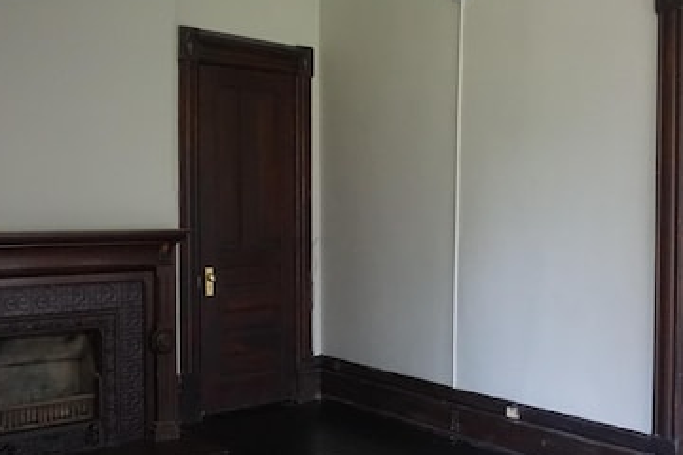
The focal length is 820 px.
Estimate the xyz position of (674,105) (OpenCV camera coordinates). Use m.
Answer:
(1.43, -0.52, 3.40)

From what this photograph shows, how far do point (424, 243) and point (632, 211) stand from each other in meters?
1.42

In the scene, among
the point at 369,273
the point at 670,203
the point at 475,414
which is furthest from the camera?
the point at 369,273

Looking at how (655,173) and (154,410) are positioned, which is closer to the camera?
(655,173)

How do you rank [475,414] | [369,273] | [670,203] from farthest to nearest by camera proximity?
[369,273]
[475,414]
[670,203]

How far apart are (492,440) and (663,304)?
4.18ft

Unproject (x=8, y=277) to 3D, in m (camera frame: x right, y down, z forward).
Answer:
(-1.61, 0.24, 4.09)

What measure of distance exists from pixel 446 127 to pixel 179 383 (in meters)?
2.16

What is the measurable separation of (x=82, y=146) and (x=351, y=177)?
1.65 metres

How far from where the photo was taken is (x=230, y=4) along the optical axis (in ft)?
16.7

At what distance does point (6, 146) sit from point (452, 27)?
241cm

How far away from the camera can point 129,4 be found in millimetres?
4575

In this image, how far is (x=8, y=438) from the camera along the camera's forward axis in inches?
162

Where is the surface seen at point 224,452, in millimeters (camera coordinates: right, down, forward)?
(-608, 1182, 4336)

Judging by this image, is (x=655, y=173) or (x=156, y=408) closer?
(x=655, y=173)

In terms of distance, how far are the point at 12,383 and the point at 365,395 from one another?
6.68ft

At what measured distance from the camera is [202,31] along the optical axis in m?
4.95

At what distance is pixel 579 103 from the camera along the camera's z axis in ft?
12.5

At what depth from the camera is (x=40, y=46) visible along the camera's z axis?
14.1 ft

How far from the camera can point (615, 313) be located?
3.68m

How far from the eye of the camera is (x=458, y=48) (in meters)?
4.45

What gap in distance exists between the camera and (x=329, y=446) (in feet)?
14.5
